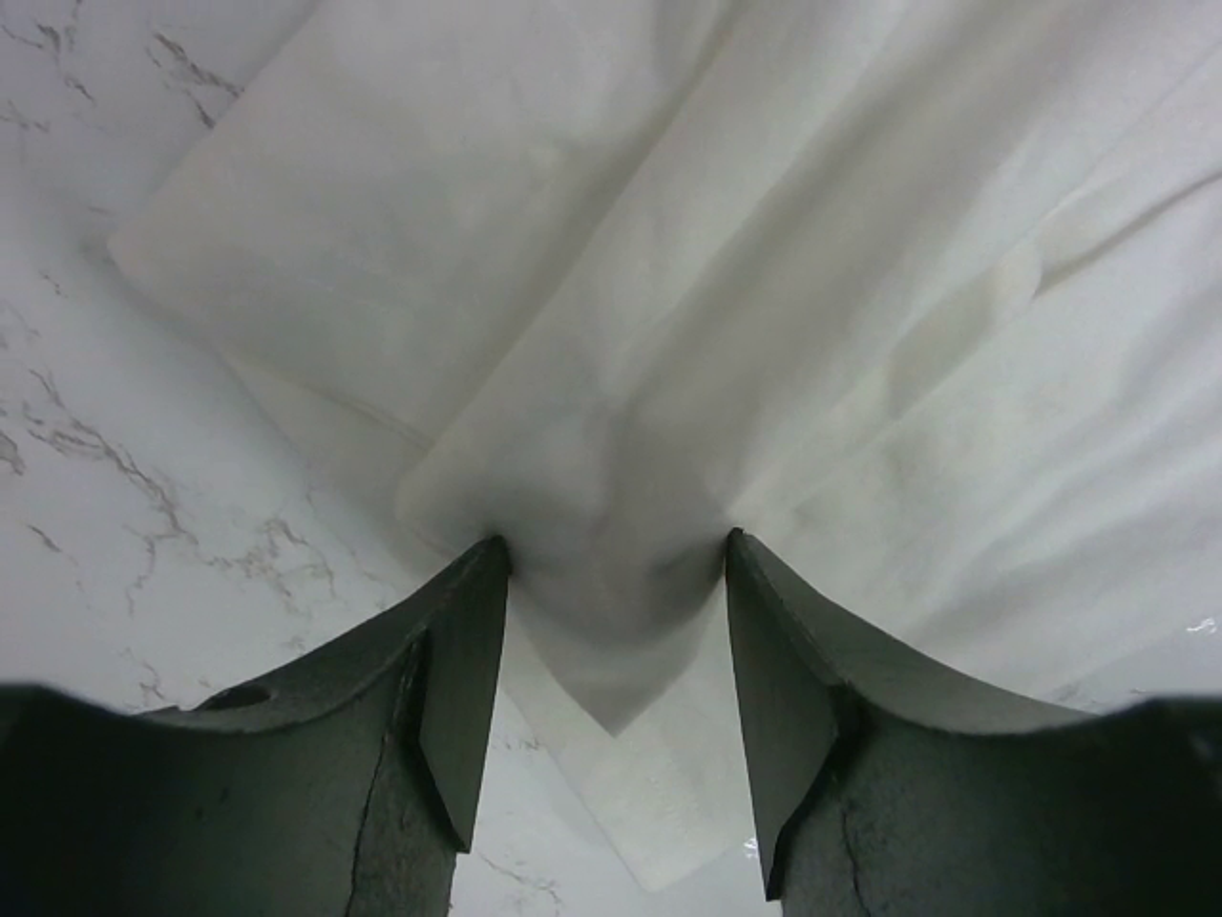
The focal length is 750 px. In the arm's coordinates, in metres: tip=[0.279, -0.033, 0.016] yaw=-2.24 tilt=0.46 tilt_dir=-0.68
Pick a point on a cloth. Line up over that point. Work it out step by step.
Cloth: at (846, 277)
Spot straight below the gripper: (613, 548)
Gap right in the image ≈ 0.042 m
Gap up in the image ≈ 0.053 m
Image right, in the arm's axes = (cos(yaw), sin(yaw)) = (cos(-2.24), sin(-2.24)) = (-0.620, -0.784)
Image up, in the arm's axes = (-sin(yaw), cos(yaw)) = (0.784, -0.620)
Move = gap right × image right + gap up × image up = 0.042 × (-0.620, -0.784) + 0.053 × (0.784, -0.620) = (0.016, -0.066) m
New position = tip + move = (0.279, -0.033) + (0.016, -0.066) = (0.295, -0.099) m
Distance to move = √(0.016² + (-0.066)²) = 0.068 m
Lined up already (within 0.02 m)? 0.068 ≥ 0.02, so no
